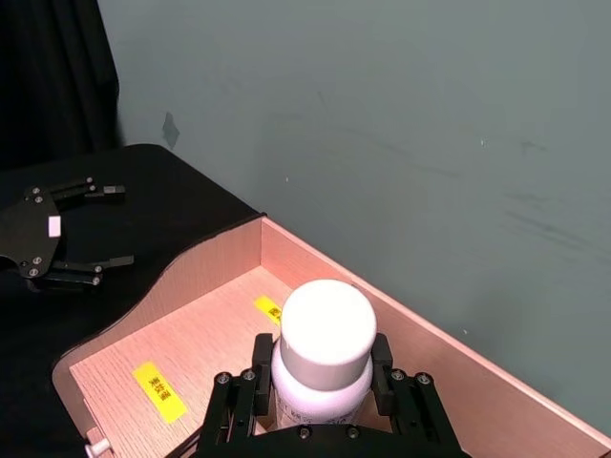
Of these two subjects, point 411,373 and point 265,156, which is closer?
point 411,373

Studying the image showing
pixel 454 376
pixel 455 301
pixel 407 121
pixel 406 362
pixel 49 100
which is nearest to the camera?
pixel 454 376

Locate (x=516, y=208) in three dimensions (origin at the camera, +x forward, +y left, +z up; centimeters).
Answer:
(31.8, -18.1, 1.8)

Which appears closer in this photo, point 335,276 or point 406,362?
point 406,362

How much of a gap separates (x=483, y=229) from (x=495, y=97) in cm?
11.6

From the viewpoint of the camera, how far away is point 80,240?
0.503m

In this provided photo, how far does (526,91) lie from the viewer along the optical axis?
0.281 meters

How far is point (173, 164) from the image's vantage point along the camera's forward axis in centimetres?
71.5

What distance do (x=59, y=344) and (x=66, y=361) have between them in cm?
14.1

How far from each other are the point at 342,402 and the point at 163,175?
0.626 meters

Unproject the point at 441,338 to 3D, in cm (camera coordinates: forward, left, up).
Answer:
(23.3, -8.6, -6.8)

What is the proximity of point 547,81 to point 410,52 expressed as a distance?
11.6 cm

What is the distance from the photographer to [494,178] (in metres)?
0.322

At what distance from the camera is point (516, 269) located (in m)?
0.336

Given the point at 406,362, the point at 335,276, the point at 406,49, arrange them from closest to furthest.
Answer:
the point at 406,362, the point at 335,276, the point at 406,49

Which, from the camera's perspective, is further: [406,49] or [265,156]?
[265,156]

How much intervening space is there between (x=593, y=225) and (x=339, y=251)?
0.920ft

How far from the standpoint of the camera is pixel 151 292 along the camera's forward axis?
278mm

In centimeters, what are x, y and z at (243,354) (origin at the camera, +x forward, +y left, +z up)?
(27.5, 4.3, -9.2)

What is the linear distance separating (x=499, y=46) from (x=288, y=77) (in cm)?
24.3

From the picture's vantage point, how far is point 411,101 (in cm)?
35.1

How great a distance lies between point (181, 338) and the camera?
283 millimetres

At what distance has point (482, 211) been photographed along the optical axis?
1.115 ft
